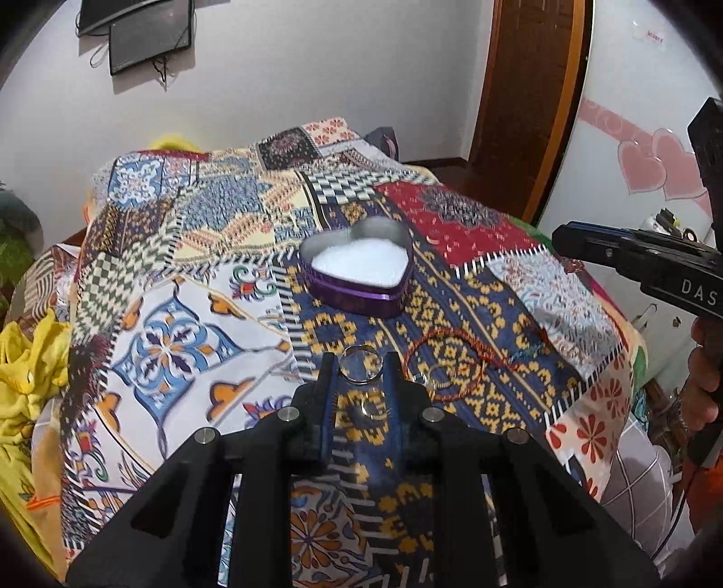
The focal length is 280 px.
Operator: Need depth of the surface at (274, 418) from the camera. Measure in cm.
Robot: 7.4 cm
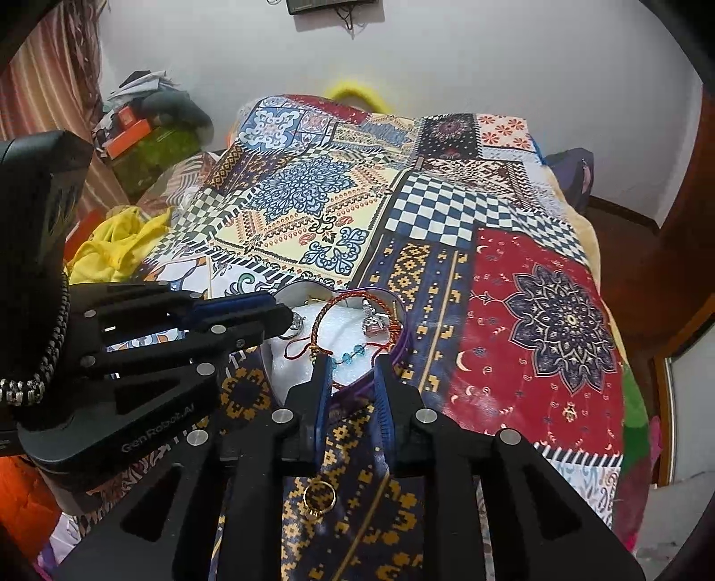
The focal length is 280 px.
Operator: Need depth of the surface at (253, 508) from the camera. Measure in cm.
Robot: 4.4 cm
